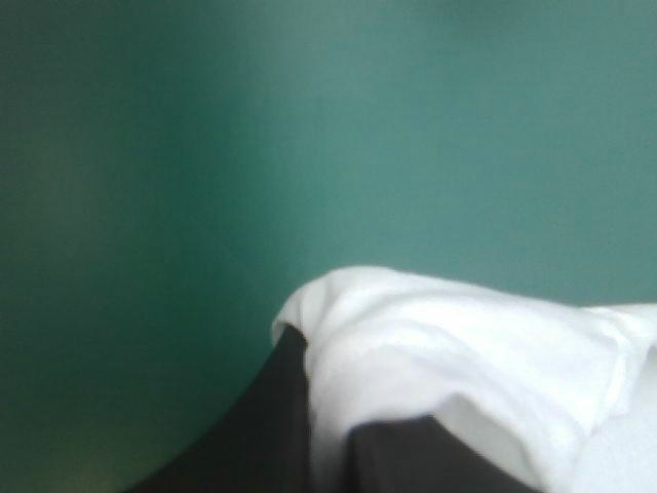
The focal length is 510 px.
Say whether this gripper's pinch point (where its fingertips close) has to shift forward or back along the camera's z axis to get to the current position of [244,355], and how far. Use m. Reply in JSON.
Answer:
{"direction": "forward", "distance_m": 0.083}

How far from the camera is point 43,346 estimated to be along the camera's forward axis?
0.672ft

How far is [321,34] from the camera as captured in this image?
0.835 ft

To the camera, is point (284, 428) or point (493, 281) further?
point (493, 281)

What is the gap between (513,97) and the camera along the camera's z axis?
24.3 cm

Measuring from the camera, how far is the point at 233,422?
75mm

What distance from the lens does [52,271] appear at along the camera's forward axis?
0.215 m

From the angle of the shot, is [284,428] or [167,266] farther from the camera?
[167,266]

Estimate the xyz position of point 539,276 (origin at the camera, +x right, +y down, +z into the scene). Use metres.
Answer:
(0.090, 0.023, 0.214)

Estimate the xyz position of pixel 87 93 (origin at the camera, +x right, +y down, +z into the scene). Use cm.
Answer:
(-11.3, -6.1, 24.4)

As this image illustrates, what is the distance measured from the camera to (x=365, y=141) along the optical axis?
0.771 feet

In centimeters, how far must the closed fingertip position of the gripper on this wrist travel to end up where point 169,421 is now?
10.6

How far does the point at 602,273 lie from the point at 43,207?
0.790 feet

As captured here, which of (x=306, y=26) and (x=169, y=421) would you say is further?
(x=306, y=26)

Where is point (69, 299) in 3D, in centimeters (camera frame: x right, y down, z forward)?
(-10.5, 3.2, 21.1)

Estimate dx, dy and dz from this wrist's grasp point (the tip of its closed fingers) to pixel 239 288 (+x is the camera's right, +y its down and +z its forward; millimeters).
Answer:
(-37, -4, 92)

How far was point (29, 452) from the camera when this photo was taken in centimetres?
19.2

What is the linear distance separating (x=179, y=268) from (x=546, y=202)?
0.162 m

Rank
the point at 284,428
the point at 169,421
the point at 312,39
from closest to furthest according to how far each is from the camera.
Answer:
the point at 284,428, the point at 169,421, the point at 312,39

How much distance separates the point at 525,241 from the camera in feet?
0.719

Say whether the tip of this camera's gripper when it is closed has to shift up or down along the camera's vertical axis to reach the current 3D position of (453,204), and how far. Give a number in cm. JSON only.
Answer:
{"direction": "up", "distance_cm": 3.9}

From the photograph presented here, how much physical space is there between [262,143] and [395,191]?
65mm

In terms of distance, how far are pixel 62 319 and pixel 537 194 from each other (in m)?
0.208

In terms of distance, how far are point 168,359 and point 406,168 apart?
0.129m

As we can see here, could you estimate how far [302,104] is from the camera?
0.241m

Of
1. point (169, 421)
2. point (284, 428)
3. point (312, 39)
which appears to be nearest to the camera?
point (284, 428)

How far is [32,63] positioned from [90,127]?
49 mm
